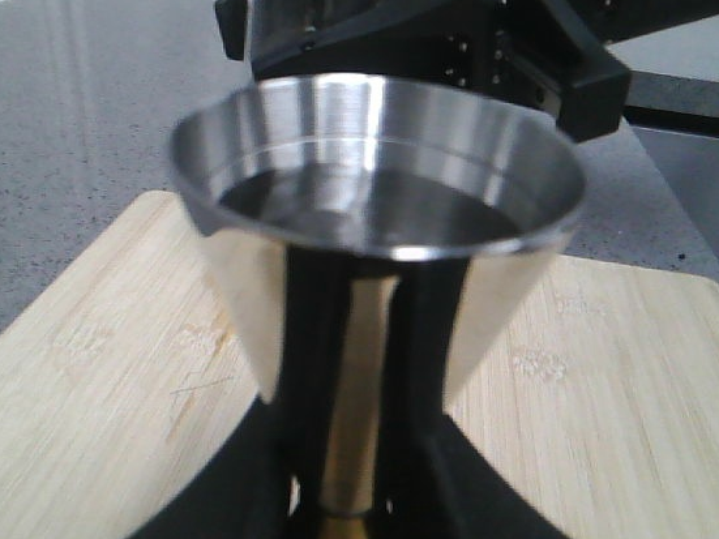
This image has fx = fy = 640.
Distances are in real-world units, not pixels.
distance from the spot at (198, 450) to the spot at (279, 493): 109 mm
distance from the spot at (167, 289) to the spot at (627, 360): 178 mm
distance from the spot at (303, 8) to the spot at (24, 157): 262 mm
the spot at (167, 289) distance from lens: 254 mm
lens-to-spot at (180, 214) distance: 303 mm
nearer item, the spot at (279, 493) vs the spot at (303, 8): the spot at (279, 493)
